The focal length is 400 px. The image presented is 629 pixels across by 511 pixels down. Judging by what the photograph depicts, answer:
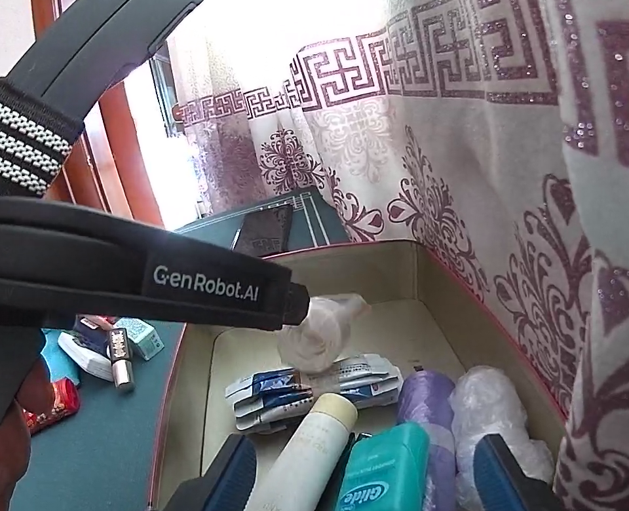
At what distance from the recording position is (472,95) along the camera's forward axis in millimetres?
148

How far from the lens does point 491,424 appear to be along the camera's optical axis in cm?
16.0

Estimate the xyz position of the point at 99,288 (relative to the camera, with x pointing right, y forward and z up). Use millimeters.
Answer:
(-39, 66, -4)

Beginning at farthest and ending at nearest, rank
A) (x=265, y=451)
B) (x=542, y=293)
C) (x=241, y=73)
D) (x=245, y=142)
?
(x=245, y=142)
(x=241, y=73)
(x=265, y=451)
(x=542, y=293)

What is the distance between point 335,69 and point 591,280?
22.3 cm

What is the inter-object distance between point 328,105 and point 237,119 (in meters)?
0.514

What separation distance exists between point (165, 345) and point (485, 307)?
11.37 inches

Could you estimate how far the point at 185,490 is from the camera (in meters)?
0.079

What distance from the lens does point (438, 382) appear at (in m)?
0.202

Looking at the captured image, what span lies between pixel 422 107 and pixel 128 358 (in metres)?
0.300

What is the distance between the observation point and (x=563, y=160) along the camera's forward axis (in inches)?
3.59

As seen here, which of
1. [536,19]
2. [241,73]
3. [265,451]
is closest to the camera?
[536,19]

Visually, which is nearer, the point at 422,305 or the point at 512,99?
the point at 512,99

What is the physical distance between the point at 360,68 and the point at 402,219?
0.411 ft

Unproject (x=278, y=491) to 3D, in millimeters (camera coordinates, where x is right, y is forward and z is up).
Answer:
(-18, 152, -99)

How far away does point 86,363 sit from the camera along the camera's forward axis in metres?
0.309

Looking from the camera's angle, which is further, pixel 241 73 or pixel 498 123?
pixel 241 73

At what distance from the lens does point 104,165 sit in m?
1.674

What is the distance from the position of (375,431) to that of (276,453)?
0.059 m

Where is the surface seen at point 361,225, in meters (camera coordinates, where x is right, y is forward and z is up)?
(0.036, 0.312, 0.023)

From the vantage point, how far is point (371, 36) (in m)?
0.259

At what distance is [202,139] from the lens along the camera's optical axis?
0.737 m

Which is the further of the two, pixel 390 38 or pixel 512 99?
pixel 390 38
